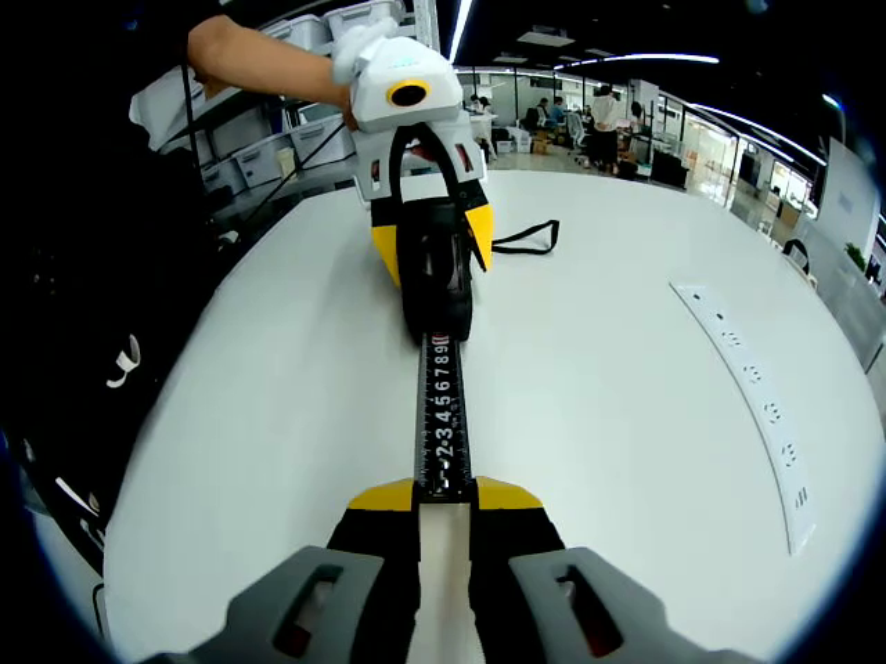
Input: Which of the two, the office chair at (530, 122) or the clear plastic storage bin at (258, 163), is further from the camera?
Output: The office chair
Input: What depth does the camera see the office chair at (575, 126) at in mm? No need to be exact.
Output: ~3440 millimetres
